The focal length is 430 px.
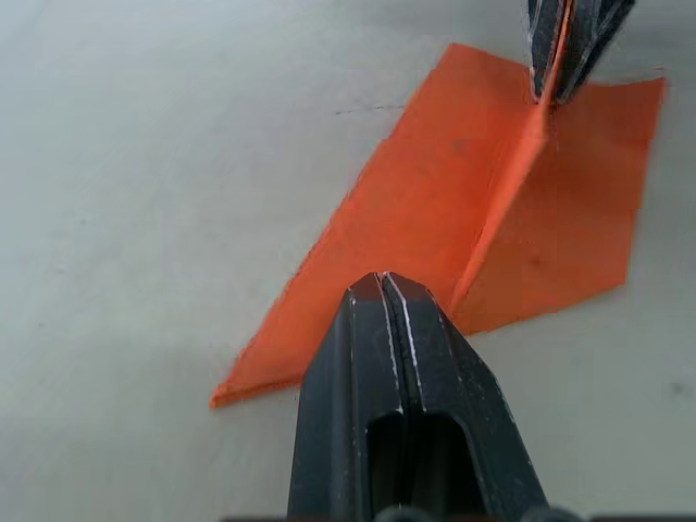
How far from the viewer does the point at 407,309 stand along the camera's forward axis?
7.2 cm

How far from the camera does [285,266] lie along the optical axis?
113mm

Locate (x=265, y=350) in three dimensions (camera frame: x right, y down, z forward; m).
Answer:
(-0.019, 0.021, 0.099)

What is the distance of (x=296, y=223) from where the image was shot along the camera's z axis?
0.121m

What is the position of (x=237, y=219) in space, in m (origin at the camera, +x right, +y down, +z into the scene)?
(-0.033, -0.012, 0.126)

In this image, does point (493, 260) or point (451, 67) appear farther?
point (451, 67)

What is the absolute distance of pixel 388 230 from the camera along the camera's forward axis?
0.116 m

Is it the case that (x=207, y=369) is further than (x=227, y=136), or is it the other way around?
(x=227, y=136)

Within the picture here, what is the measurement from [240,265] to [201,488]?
54 millimetres

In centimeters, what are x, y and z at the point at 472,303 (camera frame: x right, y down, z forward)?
(3.0, 1.0, 10.2)

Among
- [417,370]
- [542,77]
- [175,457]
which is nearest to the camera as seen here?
[417,370]

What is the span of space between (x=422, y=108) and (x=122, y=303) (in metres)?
0.109

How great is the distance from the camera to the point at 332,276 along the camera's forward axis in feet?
0.352

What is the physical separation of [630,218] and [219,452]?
4.67 inches

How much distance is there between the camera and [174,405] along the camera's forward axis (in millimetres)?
94

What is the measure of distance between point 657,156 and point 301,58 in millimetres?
126

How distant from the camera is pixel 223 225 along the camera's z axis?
0.411 ft

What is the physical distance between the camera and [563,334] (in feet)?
0.331

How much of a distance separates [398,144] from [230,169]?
0.179ft

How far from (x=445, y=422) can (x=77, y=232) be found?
4.97 inches

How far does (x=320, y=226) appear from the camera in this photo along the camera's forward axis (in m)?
0.119

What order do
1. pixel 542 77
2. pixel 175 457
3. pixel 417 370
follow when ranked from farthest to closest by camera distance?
pixel 542 77 → pixel 175 457 → pixel 417 370
